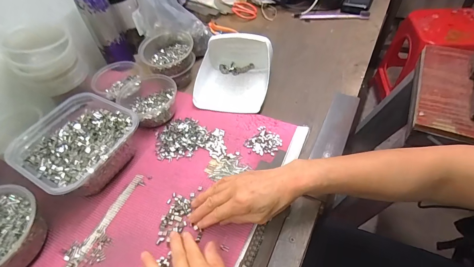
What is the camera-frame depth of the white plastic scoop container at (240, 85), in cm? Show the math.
Opposite edges: (196, 75), (269, 75)
Real size across the line of sight ≈ 15.7 cm
Size in pixels = 269 - 196 = 73 px
Focal length ≈ 270 px
Distance from the camera = focal length · real size / size in pixels = 270 · 15.7 / 73 = 58.1 cm
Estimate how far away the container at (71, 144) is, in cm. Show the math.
Opposite edges: (118, 104), (38, 187)
Real size across the line of sight ≈ 20.4 cm
Size in pixels = √((118 - 38)² + (187 - 104)²) = 115 px
Distance from the camera = focal length · real size / size in pixels = 270 · 20.4 / 115 = 47.9 cm
